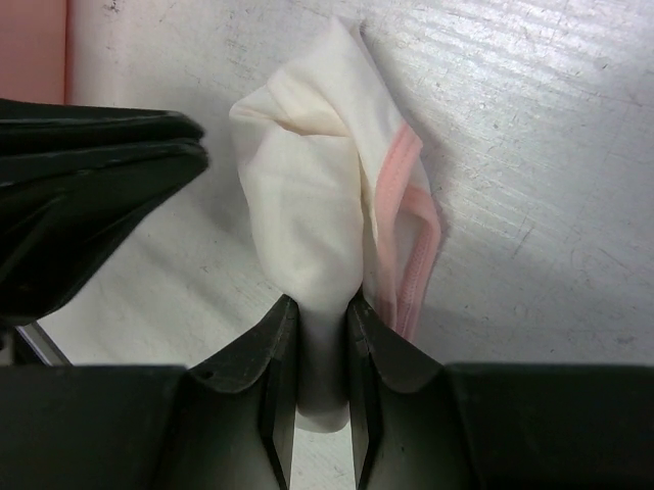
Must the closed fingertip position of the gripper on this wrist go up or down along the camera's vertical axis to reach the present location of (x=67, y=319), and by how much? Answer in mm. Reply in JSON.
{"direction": "down", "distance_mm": 41}

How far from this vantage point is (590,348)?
110mm

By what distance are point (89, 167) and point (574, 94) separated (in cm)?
12.3

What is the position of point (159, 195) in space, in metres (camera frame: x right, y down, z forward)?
(-0.052, -0.015, 0.125)

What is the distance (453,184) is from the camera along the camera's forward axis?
12.0cm

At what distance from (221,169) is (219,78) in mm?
37

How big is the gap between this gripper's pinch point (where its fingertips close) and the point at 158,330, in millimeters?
137

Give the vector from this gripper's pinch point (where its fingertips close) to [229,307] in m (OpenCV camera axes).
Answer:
(-0.044, 0.013, 0.047)

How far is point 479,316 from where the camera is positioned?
0.13 m

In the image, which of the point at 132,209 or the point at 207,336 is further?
the point at 207,336

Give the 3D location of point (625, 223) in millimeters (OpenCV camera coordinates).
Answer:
(74, -5, 98)

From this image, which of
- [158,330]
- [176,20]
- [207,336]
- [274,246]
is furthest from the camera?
[158,330]

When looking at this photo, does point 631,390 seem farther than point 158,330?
No

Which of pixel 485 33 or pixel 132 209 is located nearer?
pixel 485 33

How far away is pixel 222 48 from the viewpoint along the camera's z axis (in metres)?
0.16

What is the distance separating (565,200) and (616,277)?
0.077ft

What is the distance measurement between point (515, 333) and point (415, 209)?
0.05 meters

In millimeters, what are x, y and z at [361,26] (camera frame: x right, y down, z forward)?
(11, -67, 123)

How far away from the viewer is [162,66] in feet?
0.58

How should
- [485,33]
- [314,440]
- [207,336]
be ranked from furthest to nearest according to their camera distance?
[207,336] → [314,440] → [485,33]

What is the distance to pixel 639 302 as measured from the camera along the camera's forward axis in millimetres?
101

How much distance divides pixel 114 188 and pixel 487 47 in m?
0.11

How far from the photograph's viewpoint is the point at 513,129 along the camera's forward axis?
4.21 inches

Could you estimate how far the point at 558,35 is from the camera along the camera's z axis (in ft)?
0.32

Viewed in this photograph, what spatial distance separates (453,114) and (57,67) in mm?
216

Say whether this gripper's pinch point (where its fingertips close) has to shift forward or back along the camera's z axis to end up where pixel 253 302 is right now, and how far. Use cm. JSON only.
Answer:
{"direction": "forward", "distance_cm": 3.5}

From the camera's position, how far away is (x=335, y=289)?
4.85 inches
